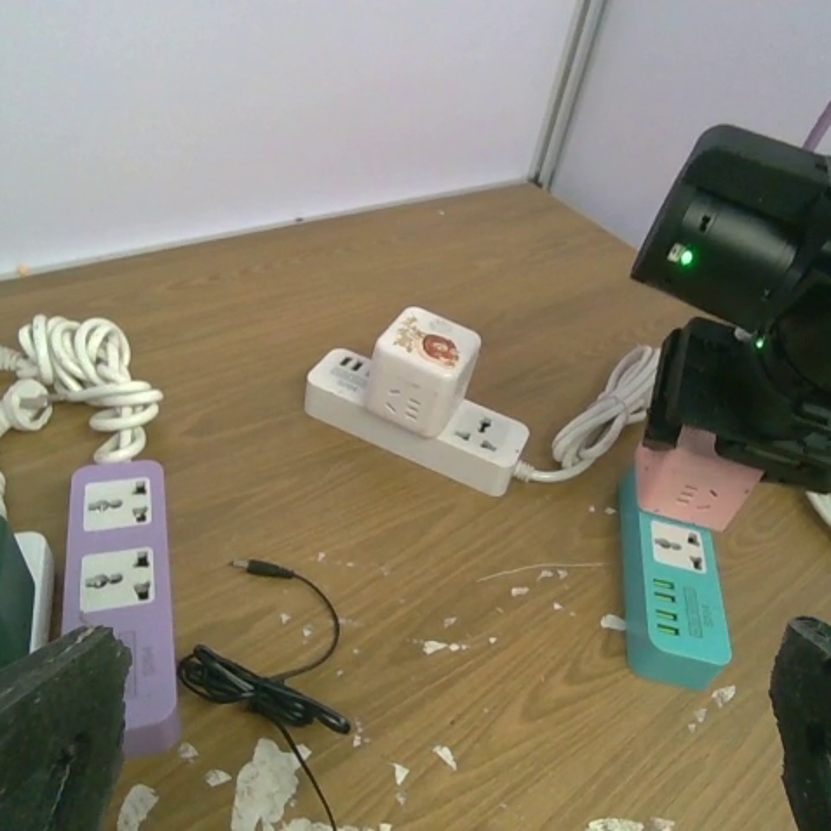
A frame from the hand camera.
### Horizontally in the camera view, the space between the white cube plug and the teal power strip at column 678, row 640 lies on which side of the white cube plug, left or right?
right

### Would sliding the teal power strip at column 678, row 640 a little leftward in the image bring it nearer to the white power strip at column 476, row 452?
yes

